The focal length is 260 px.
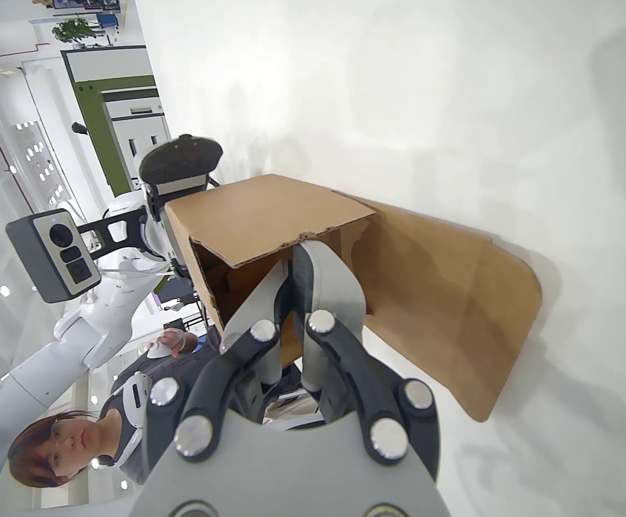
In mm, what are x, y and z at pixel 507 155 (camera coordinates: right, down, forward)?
(52, -27, 67)

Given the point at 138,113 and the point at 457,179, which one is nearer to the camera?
the point at 457,179

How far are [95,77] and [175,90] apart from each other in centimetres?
141.8

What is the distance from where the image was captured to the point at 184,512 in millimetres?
43

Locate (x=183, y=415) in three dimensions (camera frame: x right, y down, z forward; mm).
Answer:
(-30, 37, 57)

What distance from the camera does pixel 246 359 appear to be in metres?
0.075

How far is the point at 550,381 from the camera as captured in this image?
0.254ft

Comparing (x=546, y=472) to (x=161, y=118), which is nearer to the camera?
(x=546, y=472)

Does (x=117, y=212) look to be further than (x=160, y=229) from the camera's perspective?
Yes

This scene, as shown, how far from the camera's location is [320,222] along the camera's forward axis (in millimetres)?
113

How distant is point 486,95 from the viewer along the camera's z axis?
66 millimetres

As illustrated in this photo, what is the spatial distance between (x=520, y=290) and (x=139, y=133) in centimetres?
184.4

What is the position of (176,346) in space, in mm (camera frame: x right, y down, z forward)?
(-490, 312, 889)

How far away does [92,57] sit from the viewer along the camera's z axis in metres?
1.156

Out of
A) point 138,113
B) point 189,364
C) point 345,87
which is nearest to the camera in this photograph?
point 345,87

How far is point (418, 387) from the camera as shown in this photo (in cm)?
7.0

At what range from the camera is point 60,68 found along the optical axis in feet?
14.457

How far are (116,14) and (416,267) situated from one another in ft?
21.368

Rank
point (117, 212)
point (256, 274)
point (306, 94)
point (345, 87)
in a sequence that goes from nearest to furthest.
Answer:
point (345, 87)
point (306, 94)
point (256, 274)
point (117, 212)

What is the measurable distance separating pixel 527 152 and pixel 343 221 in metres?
0.065

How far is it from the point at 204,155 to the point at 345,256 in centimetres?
11.7

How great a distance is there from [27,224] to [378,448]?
9.59 inches

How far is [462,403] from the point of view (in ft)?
0.366
